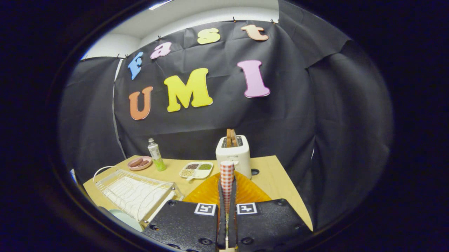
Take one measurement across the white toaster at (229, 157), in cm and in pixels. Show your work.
Physical span ≈ 11.2 cm
Endpoints: (216, 159), (249, 156)
Span in the image = √((249 − 216)² + (159 − 156)²) = 33 px
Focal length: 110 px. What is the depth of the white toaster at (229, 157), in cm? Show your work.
Depth = focal length × physical span / span in the image = 110 × 11.2 / 33 = 37.3 cm
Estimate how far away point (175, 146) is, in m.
0.772
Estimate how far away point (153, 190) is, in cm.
32.3
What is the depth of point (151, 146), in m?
0.506
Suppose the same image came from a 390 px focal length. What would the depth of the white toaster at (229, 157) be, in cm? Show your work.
Depth = focal length × physical span / span in the image = 390 × 11.2 / 33 = 132.4 cm
